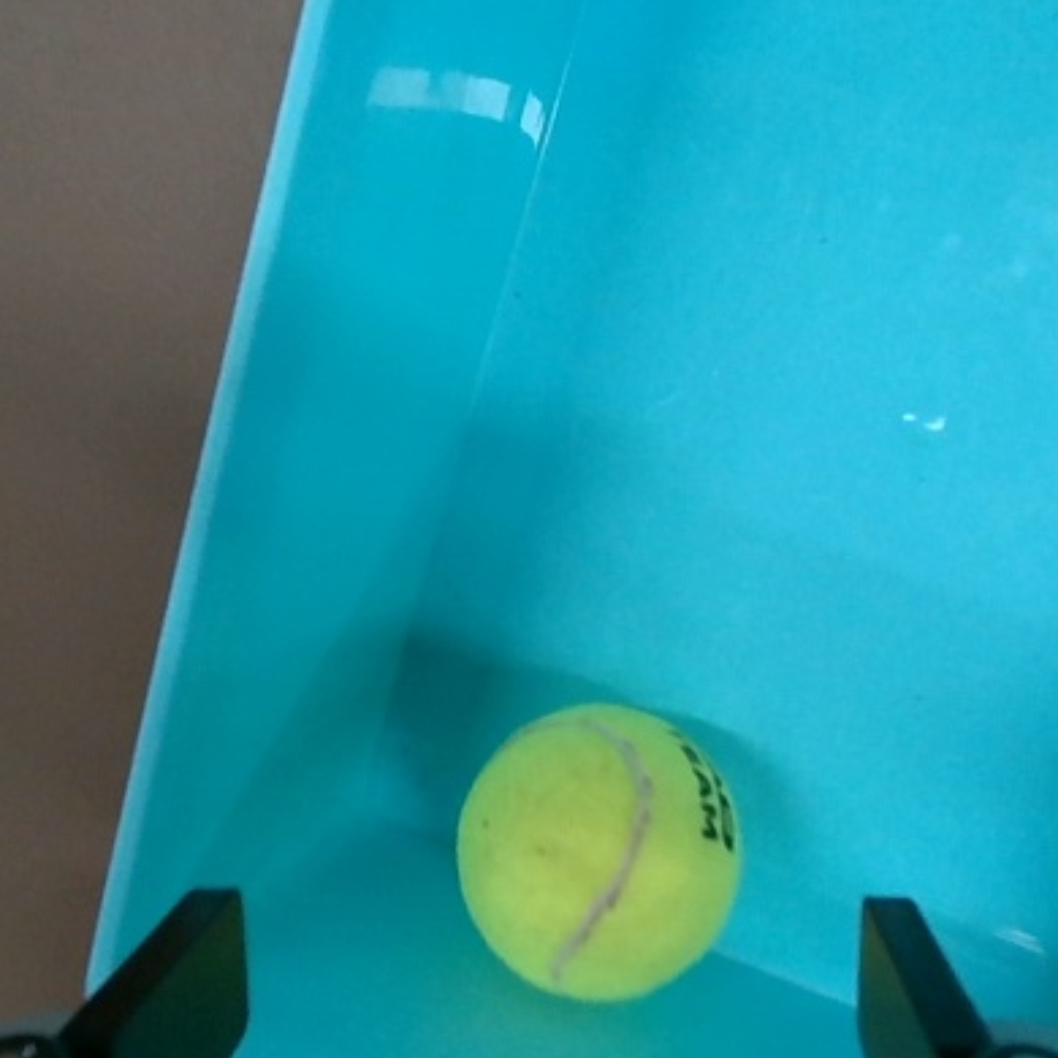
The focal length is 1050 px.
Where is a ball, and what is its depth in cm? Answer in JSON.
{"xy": [600, 853], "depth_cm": 21.6}
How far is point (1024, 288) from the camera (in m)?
0.232
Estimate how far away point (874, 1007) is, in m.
0.138
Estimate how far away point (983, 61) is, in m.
0.227
